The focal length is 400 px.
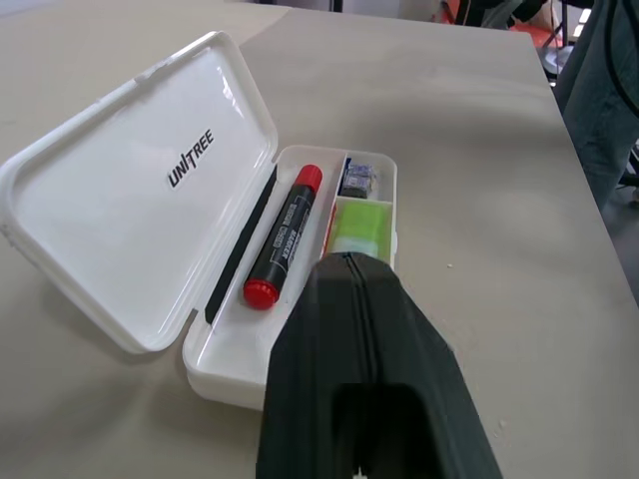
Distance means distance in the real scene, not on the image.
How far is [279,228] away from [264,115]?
0.08 m

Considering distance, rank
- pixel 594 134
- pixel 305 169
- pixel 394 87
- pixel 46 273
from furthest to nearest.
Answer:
pixel 594 134 > pixel 394 87 > pixel 305 169 > pixel 46 273

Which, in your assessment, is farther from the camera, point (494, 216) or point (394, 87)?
point (394, 87)

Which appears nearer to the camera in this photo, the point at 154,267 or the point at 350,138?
the point at 154,267

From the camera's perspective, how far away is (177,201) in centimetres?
18.3

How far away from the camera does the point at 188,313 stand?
0.598 ft

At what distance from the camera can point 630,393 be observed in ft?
0.62

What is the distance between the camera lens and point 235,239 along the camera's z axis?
0.22 metres

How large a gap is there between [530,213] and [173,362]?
0.26 metres

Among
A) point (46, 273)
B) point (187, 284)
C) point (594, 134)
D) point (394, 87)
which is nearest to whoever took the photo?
point (46, 273)

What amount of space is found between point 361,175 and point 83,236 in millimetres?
179

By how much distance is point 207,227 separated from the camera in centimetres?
20.3

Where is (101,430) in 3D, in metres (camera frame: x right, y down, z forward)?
(-0.087, 0.077, 0.157)

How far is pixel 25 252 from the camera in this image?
12.4 cm

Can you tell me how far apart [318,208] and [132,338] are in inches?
5.54

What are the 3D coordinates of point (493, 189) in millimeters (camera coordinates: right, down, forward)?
(138, -41, 309)

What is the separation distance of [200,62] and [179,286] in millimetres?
118

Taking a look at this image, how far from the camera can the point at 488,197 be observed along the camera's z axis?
0.30 m

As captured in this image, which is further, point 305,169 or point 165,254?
point 305,169

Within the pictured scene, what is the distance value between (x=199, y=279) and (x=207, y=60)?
0.389ft

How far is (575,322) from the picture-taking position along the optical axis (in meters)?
0.22

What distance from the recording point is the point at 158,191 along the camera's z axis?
0.17m

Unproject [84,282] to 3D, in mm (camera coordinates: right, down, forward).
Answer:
(-81, 15, 137)
